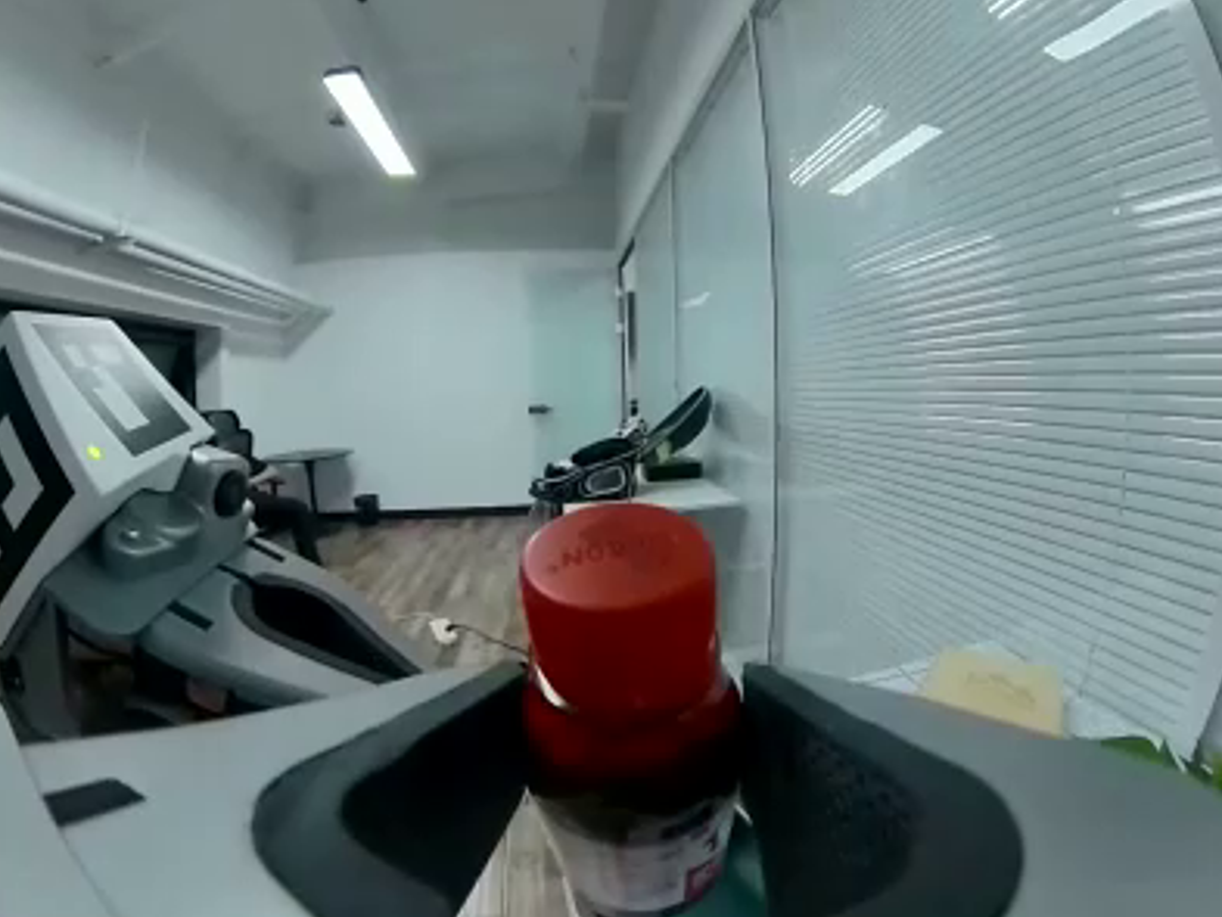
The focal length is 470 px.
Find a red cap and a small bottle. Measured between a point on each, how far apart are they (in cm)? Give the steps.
Red cap: pixel (617, 582), depth ≈ 7.1 cm
Small bottle: pixel (632, 704), depth ≈ 7.1 cm
Offset in the image plane ≈ 2.1 cm
Depth offset = 7.1 - 7.1 = 0.0 cm
Straight-line distance = sqrt(offset in the image plane^2 + depth offset^2) = sqrt(2.1^2 + 0.0^2) = 2.1 cm
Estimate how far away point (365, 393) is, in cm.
411.3
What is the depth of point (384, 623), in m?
0.168
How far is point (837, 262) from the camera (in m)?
1.012
